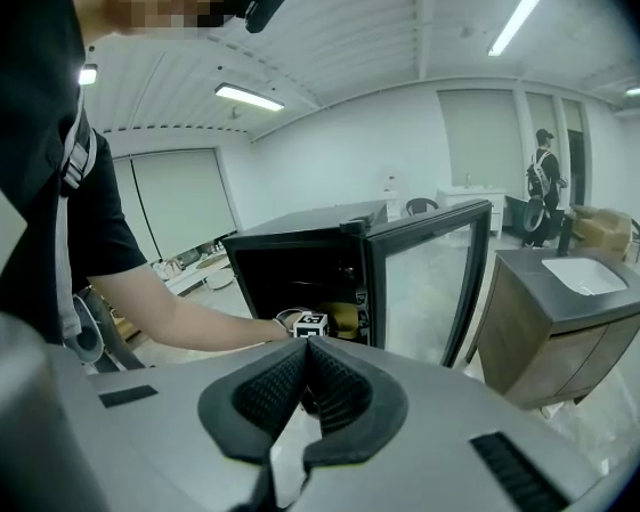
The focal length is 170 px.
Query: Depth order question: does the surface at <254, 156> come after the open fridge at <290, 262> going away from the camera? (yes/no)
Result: Yes.
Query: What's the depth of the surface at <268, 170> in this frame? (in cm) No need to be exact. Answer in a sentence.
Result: Looking through the camera, the surface at <268, 170> is about 398 centimeters away.
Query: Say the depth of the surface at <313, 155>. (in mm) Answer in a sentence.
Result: The surface at <313, 155> lies at roughly 3467 millimeters from the camera.
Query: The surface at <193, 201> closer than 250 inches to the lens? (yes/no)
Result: Yes.
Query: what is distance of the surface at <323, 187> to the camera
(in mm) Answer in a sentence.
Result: Along the camera's viewing axis, the surface at <323, 187> is 3689 millimeters out.
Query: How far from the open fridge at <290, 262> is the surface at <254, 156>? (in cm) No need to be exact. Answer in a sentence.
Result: The real-world distance between the surface at <254, 156> and the open fridge at <290, 262> is approximately 446 centimeters.
